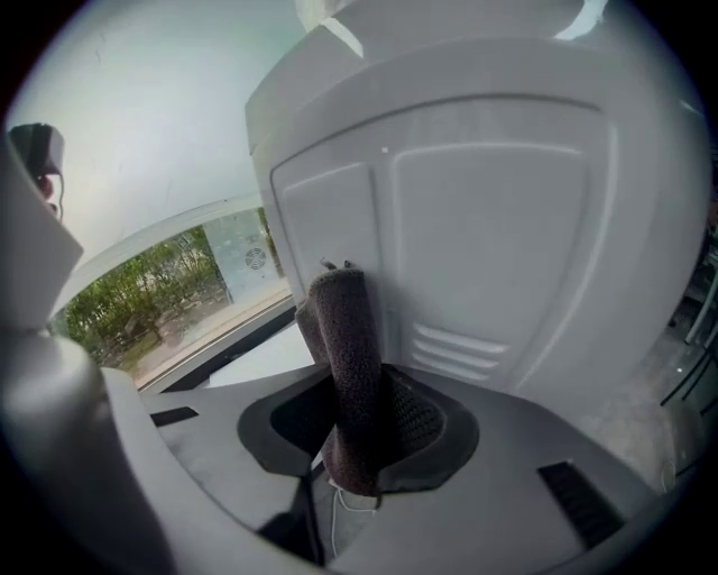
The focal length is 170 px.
I'd like the distance from the camera to the rolled cloth at 346,372. [m] Return JSON.
Answer: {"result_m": 0.088}
So how far is pixel 218,172 from the rolled cloth at 346,372, in m? Return JSON.
Answer: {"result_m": 0.602}
Range to pixel 232,334, in m? Return JSON.
Answer: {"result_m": 0.457}
Pixel 263,301: more than 0.35 m from the lens or not? Return JSON.
Answer: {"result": true}
Let me know the depth of pixel 329,373. [m] Return JSON.
Answer: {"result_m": 0.089}
Find which of pixel 412,423 and pixel 222,210 lies farther from the camera. Return JSON.
Answer: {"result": "pixel 222,210"}
What is the distance between the camera and pixel 218,172, in m? Return JSON.
Answer: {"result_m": 0.348}
Range to pixel 245,201, in m? Return JSON.
Answer: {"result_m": 0.430}
